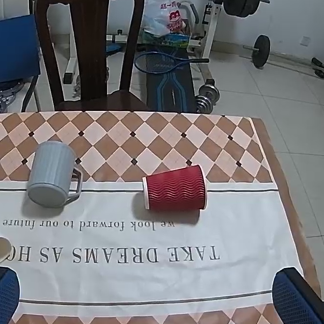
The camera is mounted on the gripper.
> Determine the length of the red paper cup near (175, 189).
11.5 cm
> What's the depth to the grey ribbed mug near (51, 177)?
53.5 cm
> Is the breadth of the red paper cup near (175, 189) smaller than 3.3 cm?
nope
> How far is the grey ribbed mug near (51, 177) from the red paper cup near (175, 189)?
22.9 cm
